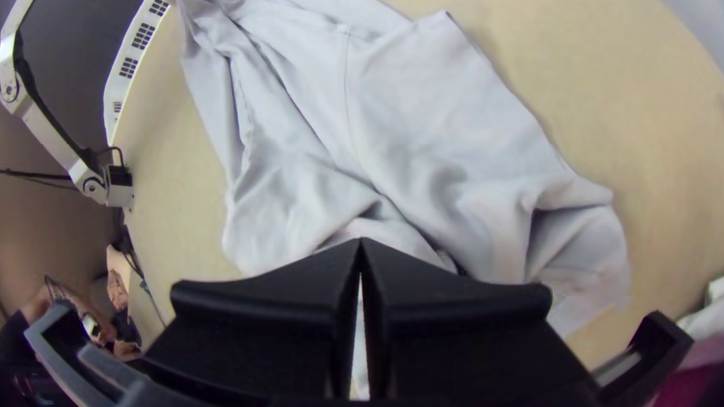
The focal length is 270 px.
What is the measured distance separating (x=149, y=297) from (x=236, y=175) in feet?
1.301

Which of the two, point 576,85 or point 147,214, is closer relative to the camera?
point 576,85

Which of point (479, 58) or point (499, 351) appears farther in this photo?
point (479, 58)

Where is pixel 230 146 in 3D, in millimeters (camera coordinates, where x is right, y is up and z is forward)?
(-125, 51, 233)

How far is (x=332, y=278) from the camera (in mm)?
64

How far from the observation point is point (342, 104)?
0.568ft

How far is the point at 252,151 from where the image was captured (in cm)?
20.9

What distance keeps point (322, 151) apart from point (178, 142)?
10.20 inches

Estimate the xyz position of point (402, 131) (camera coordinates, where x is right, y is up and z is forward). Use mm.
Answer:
(25, 43, 160)

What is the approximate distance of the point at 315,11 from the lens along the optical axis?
0.197 m

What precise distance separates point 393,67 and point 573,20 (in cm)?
14.9

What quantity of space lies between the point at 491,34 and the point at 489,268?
6.13 inches

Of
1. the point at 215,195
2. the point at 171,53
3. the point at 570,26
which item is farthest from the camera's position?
the point at 171,53

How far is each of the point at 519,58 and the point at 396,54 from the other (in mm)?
86

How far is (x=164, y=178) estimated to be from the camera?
32.8 cm

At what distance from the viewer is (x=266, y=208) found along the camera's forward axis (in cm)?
19.3

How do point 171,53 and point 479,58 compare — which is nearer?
point 479,58

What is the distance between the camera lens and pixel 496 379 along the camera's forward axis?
29 mm

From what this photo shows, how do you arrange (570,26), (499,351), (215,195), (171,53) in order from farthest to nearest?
(171,53) → (215,195) → (570,26) → (499,351)

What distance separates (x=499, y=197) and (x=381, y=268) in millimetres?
84

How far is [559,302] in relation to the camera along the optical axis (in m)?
0.137

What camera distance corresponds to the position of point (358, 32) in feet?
0.567

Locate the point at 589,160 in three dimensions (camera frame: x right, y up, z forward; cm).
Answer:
(14.5, 2.3, 12.7)
